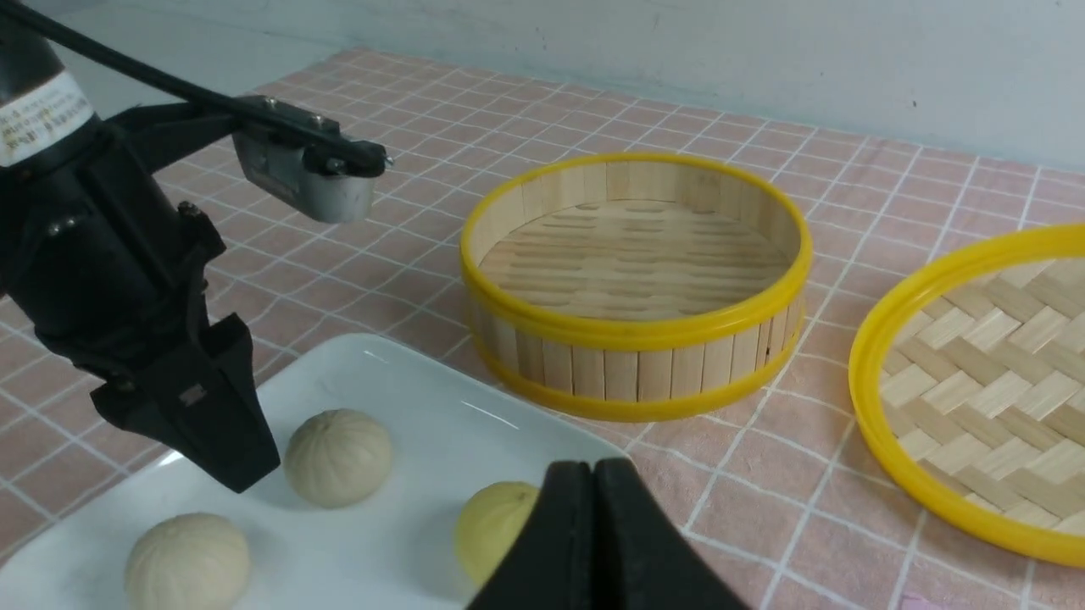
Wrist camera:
Prompt: Compared with the plate near (359,556), is the basket near (634,251) farther from the camera or closer to it?
a: farther
b: closer
Response: a

Prompt: Which direction, right or left, gets the plate near (359,556) over to the basket near (634,251)?
a: right
b: left
Response: a

Prompt: To drag the plate near (359,556) across to the basket near (634,251), does it go up or down in the image?
a: down
b: up
Response: b

Prompt: Given a maximum jaw aperture of 380 millimeters, is the basket near (634,251) narrow enough to be grasped between the jaws?
a: No
b: Yes
Response: b

